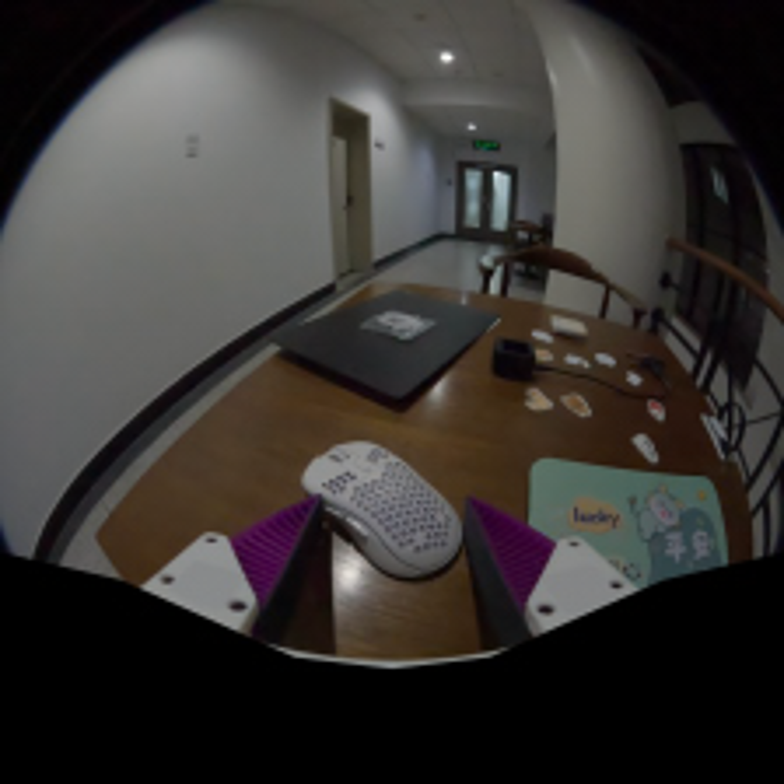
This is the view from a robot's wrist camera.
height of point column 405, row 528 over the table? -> 4.7 cm.
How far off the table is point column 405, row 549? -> 4.0 cm.
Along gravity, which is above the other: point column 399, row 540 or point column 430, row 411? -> Point column 399, row 540.
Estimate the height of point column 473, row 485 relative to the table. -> 0.0 cm.
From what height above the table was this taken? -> 19.1 cm.
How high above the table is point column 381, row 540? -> 4.4 cm.
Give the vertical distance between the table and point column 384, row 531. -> 4.8 cm.
